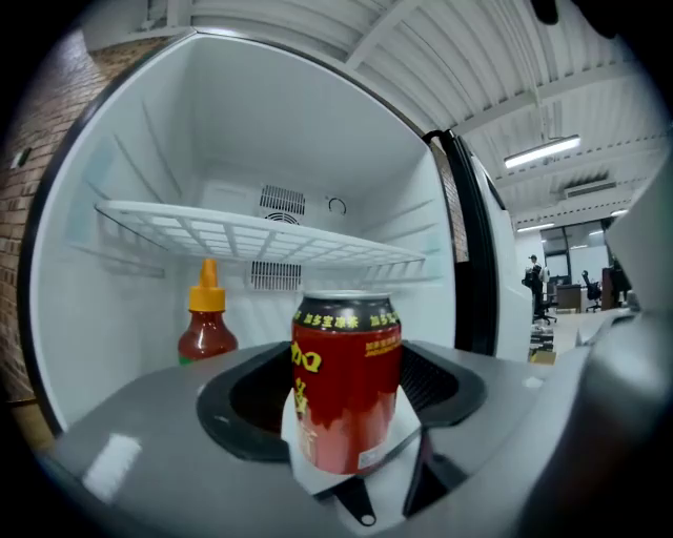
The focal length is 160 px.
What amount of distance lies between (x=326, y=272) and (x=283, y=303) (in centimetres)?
10.3

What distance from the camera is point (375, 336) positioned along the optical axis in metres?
0.085

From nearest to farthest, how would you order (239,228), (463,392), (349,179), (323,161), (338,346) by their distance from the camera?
(463,392), (338,346), (239,228), (323,161), (349,179)

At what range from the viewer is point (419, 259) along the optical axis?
22.9cm

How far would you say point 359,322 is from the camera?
0.277ft

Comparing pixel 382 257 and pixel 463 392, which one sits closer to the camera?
pixel 463 392

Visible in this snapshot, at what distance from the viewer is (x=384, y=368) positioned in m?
0.086

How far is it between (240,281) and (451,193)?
37.4 cm

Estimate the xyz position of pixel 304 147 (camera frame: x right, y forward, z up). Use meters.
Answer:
(-0.062, 0.228, 0.196)

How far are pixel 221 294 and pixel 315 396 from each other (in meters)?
0.110

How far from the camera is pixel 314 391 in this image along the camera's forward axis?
0.082m

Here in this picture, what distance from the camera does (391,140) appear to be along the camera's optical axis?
0.698 ft

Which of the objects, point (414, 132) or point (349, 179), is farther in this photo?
point (349, 179)

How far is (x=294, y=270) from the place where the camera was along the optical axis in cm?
28.5

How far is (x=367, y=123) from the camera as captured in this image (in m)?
0.186

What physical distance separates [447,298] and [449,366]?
15.9 centimetres

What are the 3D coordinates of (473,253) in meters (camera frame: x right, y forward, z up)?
(0.178, 0.179, 0.015)
